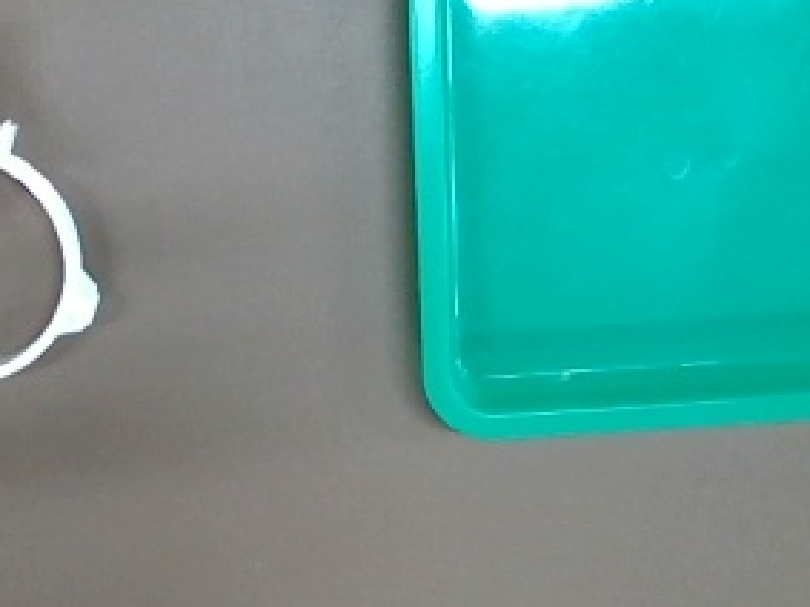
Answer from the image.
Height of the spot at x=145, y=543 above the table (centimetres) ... 0
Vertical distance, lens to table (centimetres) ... 56
